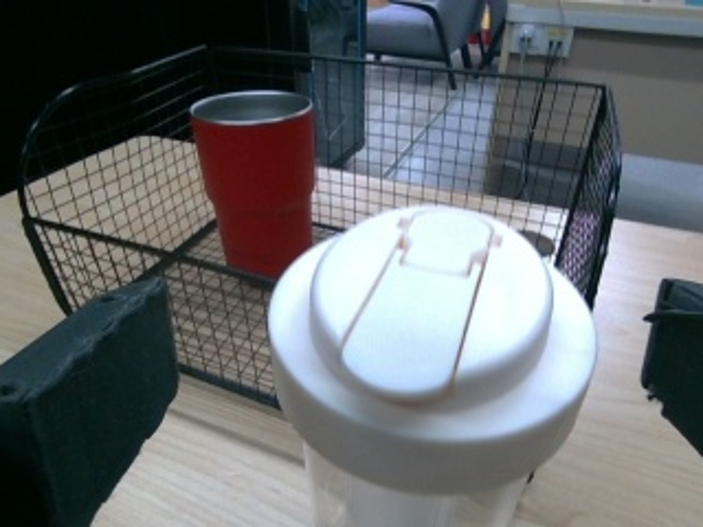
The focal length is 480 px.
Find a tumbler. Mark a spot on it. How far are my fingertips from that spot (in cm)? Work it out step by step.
Where the fingertips would meet: at (405, 291), depth ~ 11.2 cm
Tumbler: at (258, 183), depth ~ 32.3 cm
Forward = object depth - fingertip depth = 32.3 - 11.2 = 21.1 cm
Right of the fingertips ~ -8.3 cm
Down from the fingertips ~ -6.1 cm
Straight-line distance = sqrt(forward**2 + right**2 + down**2) = sqrt(21.1**2 + (-8.3)**2 + (-6.1)**2) = 23.5 cm
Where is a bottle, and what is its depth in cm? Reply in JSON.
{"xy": [431, 330], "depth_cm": 10.4}
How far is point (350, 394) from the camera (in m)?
0.104
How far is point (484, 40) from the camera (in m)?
3.627
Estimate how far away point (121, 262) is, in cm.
42.2
